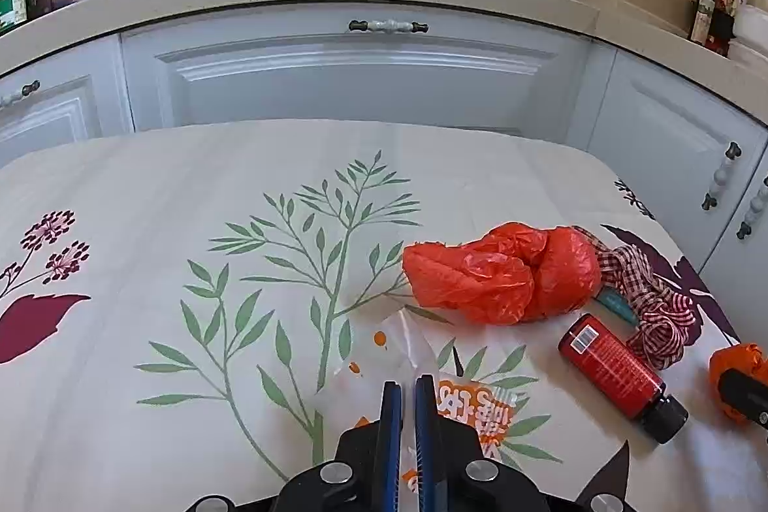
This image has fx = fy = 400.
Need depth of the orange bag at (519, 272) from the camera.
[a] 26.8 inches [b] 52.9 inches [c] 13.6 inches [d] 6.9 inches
[d]
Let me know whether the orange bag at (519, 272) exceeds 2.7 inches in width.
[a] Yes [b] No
[b]
